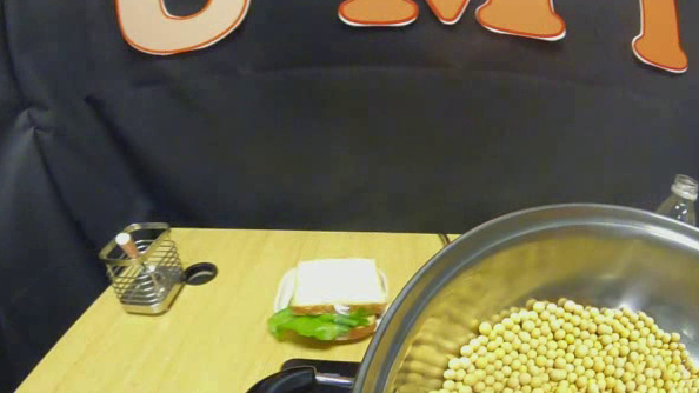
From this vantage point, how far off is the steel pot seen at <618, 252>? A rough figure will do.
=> Approximately 16 cm
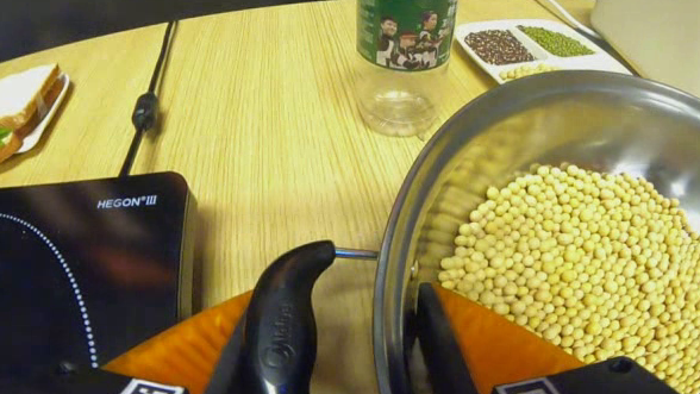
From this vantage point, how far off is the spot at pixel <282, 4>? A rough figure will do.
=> Approximately 41 cm
